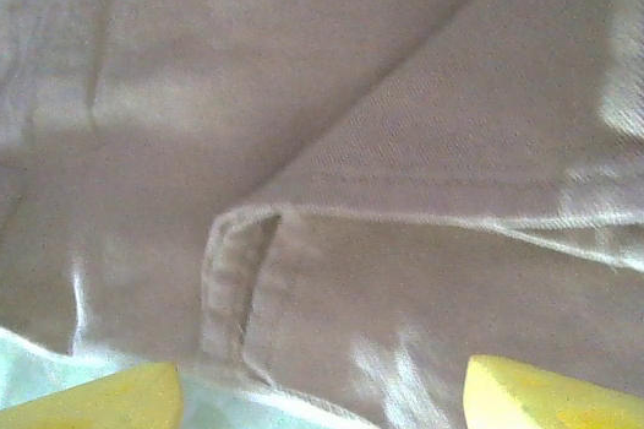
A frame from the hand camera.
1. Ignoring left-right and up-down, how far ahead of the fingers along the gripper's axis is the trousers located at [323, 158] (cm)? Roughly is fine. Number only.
12
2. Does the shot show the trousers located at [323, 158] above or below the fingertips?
above
